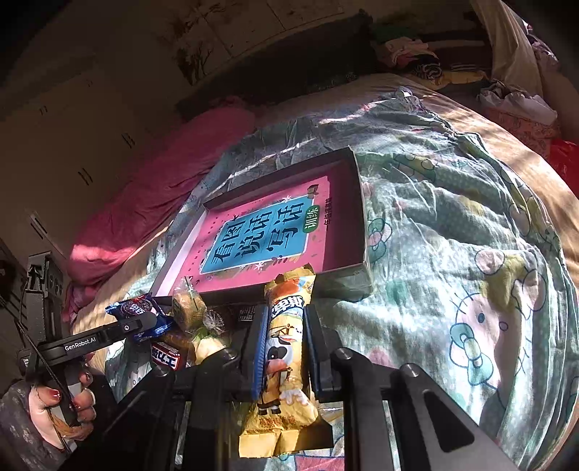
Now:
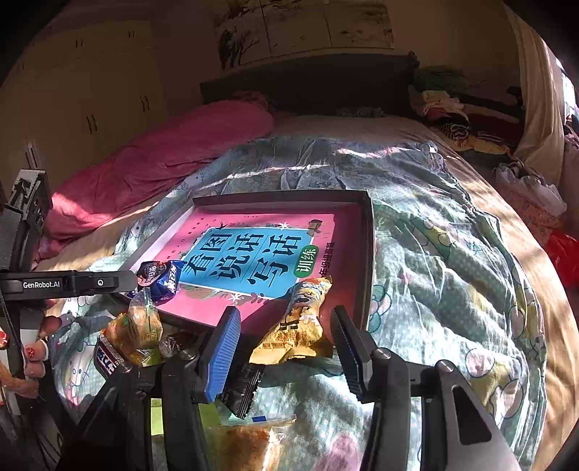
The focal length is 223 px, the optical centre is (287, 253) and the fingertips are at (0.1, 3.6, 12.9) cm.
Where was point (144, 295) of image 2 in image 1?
[185, 283]
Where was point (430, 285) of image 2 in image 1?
[423, 205]
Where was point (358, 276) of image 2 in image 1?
[356, 216]
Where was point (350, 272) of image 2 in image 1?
[349, 216]
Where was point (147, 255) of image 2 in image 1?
[176, 263]
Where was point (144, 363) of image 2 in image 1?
[194, 342]
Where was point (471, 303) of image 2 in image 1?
[467, 211]
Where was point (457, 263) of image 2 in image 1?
[444, 181]
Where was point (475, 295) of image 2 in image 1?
[469, 203]
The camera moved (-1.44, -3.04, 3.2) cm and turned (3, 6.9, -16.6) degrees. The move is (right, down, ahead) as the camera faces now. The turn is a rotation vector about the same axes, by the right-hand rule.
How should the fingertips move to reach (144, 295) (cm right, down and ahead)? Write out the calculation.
In image 1: (185, 283)
Lens distortion: too large to triangulate
Estimated depth ≈ 17.0 cm
Right of the camera ≈ -12.9 cm
Down from the camera ≈ 3.9 cm
Offset = (right, down, depth) - fingertips = (-12.9, 3.9, 17.0) - (0.1, 3.6, 12.9) = (-13.0, 0.3, 4.1) cm
If I closed now, would that point be between the fingertips? no
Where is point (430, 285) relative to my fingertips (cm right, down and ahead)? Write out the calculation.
In image 1: (423, 205)
Lens distortion: large, but it mostly cancels out here
With the camera's turn undone = (423, 205) rotated by (-3, -6.9, 16.6) degrees = (394, 254)
Shift in x = 394 - 430 = -36 px
Pixels from centre = 394 - 287 = 107 px
Depth = (focal length × move right - pixels from centre × move ahead) / shift = (223 × (-1.44) - 107 × 3.2) / (-36) = (-321.12 - 342.4) / (-36) = -663.52 / (-36) = 18.4 cm
Right of the camera ≈ 14.1 cm
Down from the camera ≈ 3.1 cm
Offset = (right, down, depth) - fingertips = (14.1, 3.1, 18.4) - (0.1, 3.6, 12.9) = (14.0, -0.5, 5.5) cm
If I closed now, would that point be between the fingertips? no
